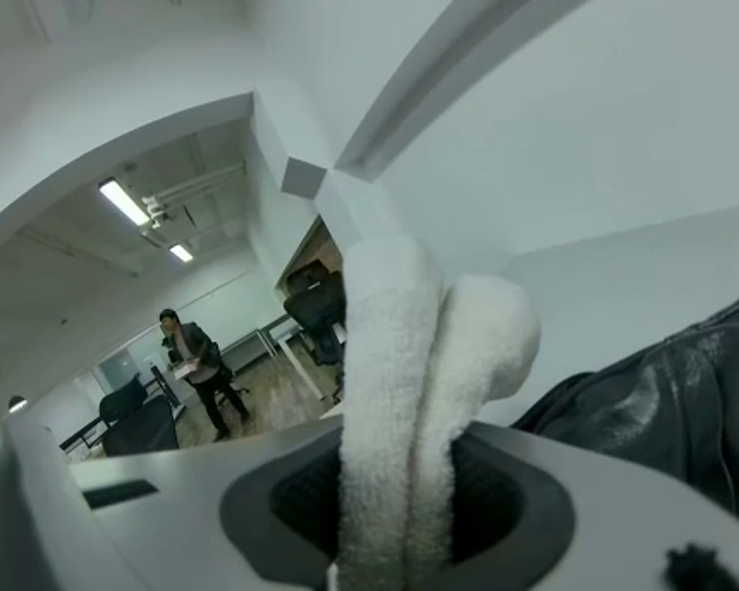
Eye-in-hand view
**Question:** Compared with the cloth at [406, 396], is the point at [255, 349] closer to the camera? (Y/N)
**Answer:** N.

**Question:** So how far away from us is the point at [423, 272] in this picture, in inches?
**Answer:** Approx. 3.4 inches.

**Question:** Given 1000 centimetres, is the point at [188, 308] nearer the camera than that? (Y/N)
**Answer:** Y.

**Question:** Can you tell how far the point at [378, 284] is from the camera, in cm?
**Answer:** Approx. 8.2 centimetres.

